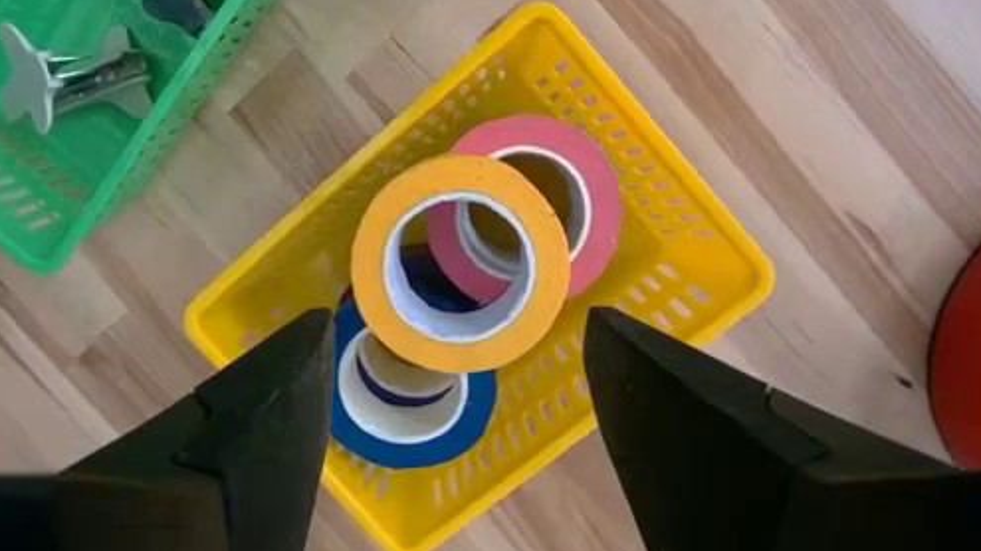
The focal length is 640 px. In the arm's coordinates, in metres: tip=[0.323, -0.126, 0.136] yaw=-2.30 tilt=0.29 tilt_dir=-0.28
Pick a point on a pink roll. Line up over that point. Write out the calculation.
Pink roll: pixel (478, 264)
Where the gripper would land: (481, 253)
Error right in the picture ≈ -0.001 m
Error up in the picture ≈ -0.003 m
Picture right, in the arm's axes = (cos(yaw), sin(yaw)) = (cos(-2.30), sin(-2.30)) = (-0.666, -0.746)
Picture up, in the arm's axes = (-sin(yaw), cos(yaw)) = (0.746, -0.666)
Move = error right × picture right + error up × picture up = -0.001 × (-0.666, -0.746) + (-0.003) × (0.746, -0.666) = (-0.002, 0.003) m
Goal = tip + move = (0.323, -0.126) + (-0.002, 0.003) = (0.321, -0.123) m
Length of the move = √((-0.002)² + 0.003²) = 0.004 m
Already lined up (within 0.02 m)? 0.004 < 0.02, so yes
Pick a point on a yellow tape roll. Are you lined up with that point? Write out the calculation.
Yellow tape roll: pixel (478, 339)
Where the gripper would land: (481, 253)
Error right in the picture ≈ 0.000 m
Error up in the picture ≈ -0.021 m
Picture right, in the arm's axes = (cos(yaw), sin(yaw)) = (cos(-2.30), sin(-2.30)) = (-0.666, -0.746)
Picture up, in the arm's axes = (-sin(yaw), cos(yaw)) = (0.746, -0.666)
Move = error right × picture right + error up × picture up = 0.000 × (-0.666, -0.746) + (-0.021) × (0.746, -0.666) = (-0.016, 0.014) m
Goal = tip + move = (0.323, -0.126) + (-0.016, 0.014) = (0.307, -0.112) m
Length of the move = √((-0.016)² + 0.014²) = 0.021 m
Lined up (within 0.02 m)? 0.021 ≥ 0.02, so no
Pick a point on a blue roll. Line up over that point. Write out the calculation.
Blue roll: pixel (403, 439)
Where the gripper would land: (481, 253)
Error right in the picture ≈ -0.025 m
Error up in the picture ≈ -0.062 m
Picture right, in the arm's axes = (cos(yaw), sin(yaw)) = (cos(-2.30), sin(-2.30)) = (-0.666, -0.746)
Picture up, in the arm's axes = (-sin(yaw), cos(yaw)) = (0.746, -0.666)
Move = error right × picture right + error up × picture up = -0.025 × (-0.666, -0.746) + (-0.062) × (0.746, -0.666) = (-0.030, 0.060) m
Goal = tip + move = (0.323, -0.126) + (-0.030, 0.060) = (0.293, -0.066) m
Length of the move = √((-0.030)² + 0.060²) = 0.067 m
Already lined up (within 0.02 m)? 0.067 ≥ 0.02, so no
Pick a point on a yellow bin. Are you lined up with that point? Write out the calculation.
Yellow bin: pixel (688, 278)
Where the gripper would land: (481, 253)
Error right in the picture ≈ 0.070 m
Error up in the picture ≈ -0.010 m
Picture right, in the arm's axes = (cos(yaw), sin(yaw)) = (cos(-2.30), sin(-2.30)) = (-0.666, -0.746)
Picture up, in the arm's axes = (-sin(yaw), cos(yaw)) = (0.746, -0.666)
Move = error right × picture right + error up × picture up = 0.070 × (-0.666, -0.746) + (-0.010) × (0.746, -0.666) = (-0.054, -0.046) m
Goal = tip + move = (0.323, -0.126) + (-0.054, -0.046) = (0.269, -0.172) m
Length of the move = √((-0.054)² + (-0.046)²) = 0.071 m
Lined up (within 0.02 m)? 0.071 ≥ 0.02, so no
